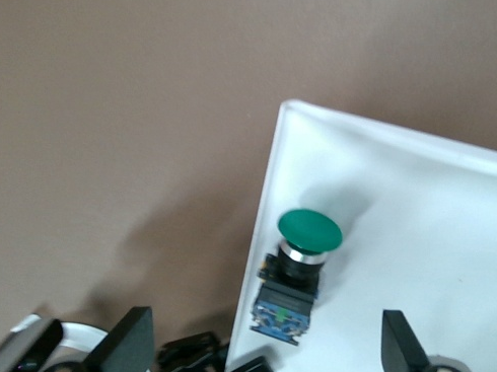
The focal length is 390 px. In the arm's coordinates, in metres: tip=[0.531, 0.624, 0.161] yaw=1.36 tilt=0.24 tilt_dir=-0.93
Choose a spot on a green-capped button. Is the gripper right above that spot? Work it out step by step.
Green-capped button: pixel (308, 230)
Where the gripper would land: (296, 240)
Error right in the picture ≈ 0.006 m
Error up in the picture ≈ 0.004 m
Picture right, in the arm's axes = (cos(yaw), sin(yaw)) = (cos(1.36), sin(1.36)) = (0.209, 0.978)
Picture up, in the arm's axes = (-sin(yaw), cos(yaw)) = (-0.978, 0.209)
Move = error right · picture right + error up · picture up = 0.006 · (0.209, 0.978) + 0.004 · (-0.978, 0.209) = (-0.003, 0.007) m
New position = tip + move = (0.531, 0.624) + (-0.003, 0.007) = (0.528, 0.631) m
Distance to move = √((-0.003)² + 0.007²) = 0.008 m
Lined up (within 0.02 m)? 0.008 < 0.02, so yes
